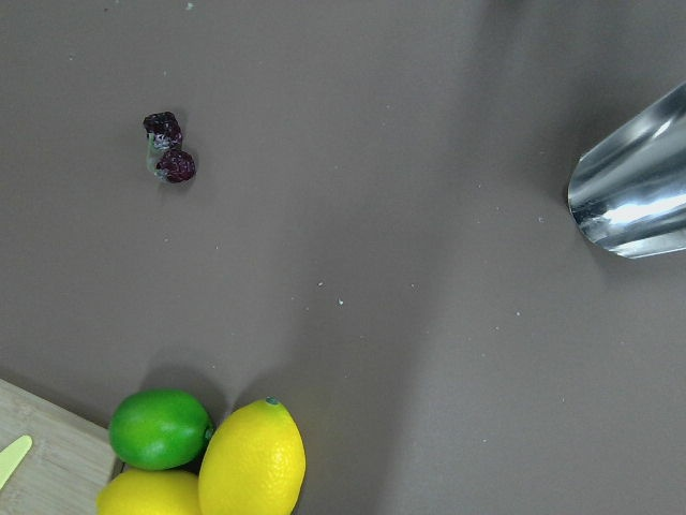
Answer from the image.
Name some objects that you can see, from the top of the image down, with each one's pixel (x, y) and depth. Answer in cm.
- dark red dried berry: [165, 129], 35.3 cm
- dark red dried berry: [176, 165], 35.4 cm
- shiny metal scoop: [627, 193], 29.6 cm
- green lime: [150, 429], 32.4 cm
- light green plastic knife: [11, 457], 37.9 cm
- wooden cutting board: [71, 458], 37.4 cm
- yellow lemon: [254, 464], 30.4 cm
- yellow lemon: [134, 491], 32.3 cm

